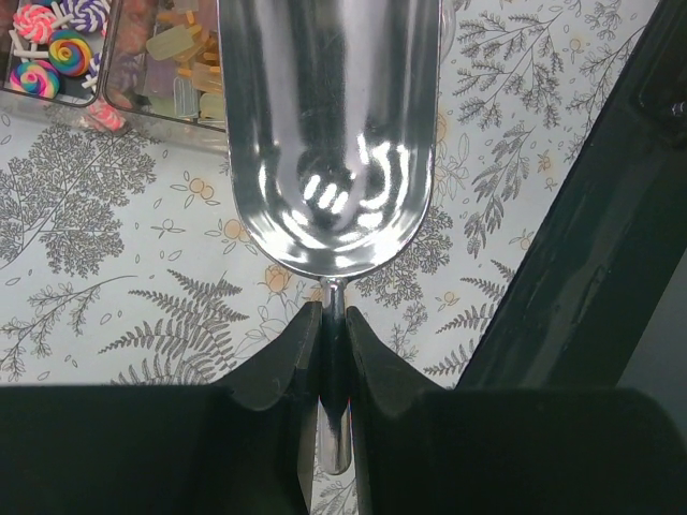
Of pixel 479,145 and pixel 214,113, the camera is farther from pixel 479,145.
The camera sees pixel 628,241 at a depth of 33.4 cm.
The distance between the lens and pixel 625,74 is 33.0 cm.
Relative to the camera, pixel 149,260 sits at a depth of 27.3 cm.
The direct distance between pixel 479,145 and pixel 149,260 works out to 24.6 cm.
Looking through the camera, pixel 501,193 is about 31.4 cm away.
